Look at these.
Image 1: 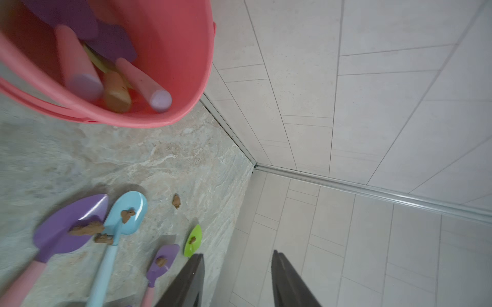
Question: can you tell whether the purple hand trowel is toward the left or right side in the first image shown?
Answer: left

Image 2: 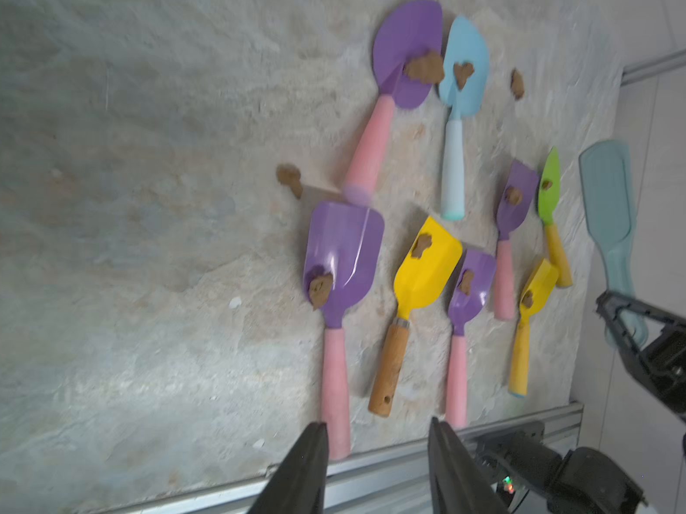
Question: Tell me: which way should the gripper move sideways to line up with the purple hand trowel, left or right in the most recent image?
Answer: right

